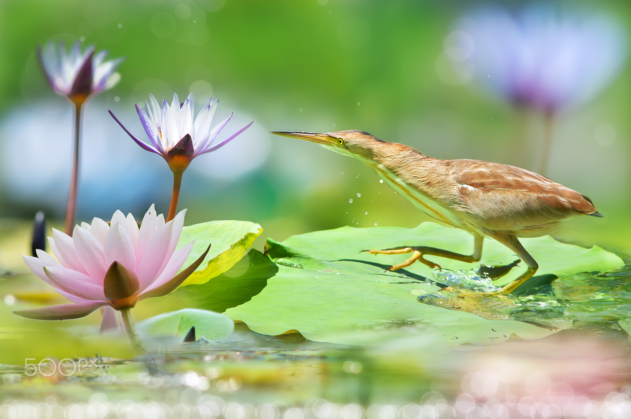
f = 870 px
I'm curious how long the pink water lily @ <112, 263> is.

Maybe 5.6 inches.

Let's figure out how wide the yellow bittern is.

It's about 4.1 inches across.

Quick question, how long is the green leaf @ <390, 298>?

It comes to about 14.0 inches.

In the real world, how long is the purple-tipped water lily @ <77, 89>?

Approximately 8.3 inches.

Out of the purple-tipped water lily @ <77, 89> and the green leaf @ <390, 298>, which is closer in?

That's the green leaf.

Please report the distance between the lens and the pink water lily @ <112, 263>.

That's 23.6 inches.

